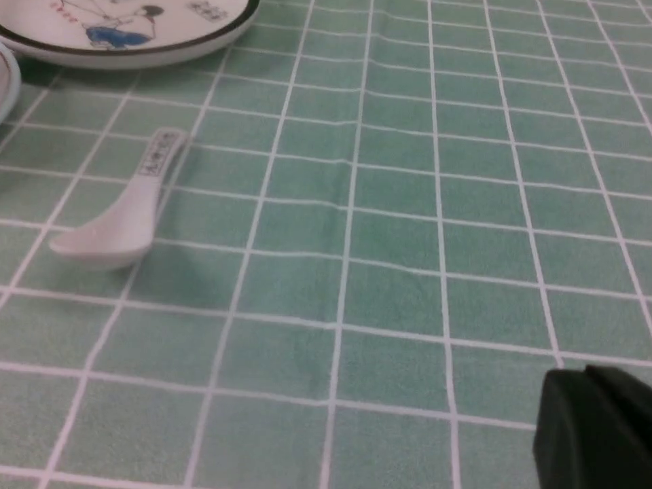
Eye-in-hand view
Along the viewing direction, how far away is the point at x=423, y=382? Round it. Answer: 0.26 m.
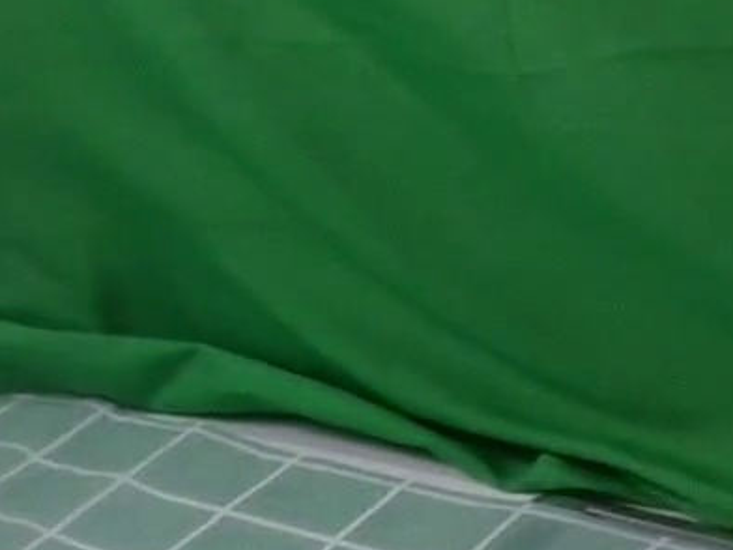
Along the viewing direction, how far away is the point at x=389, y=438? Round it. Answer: 0.60 m.
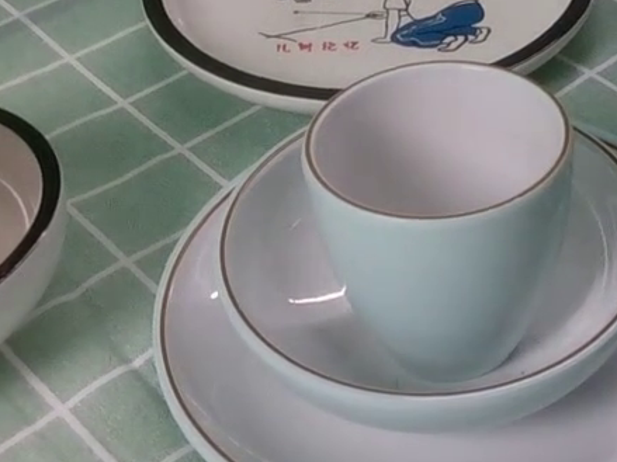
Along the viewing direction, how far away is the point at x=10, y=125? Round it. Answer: 0.42 m.
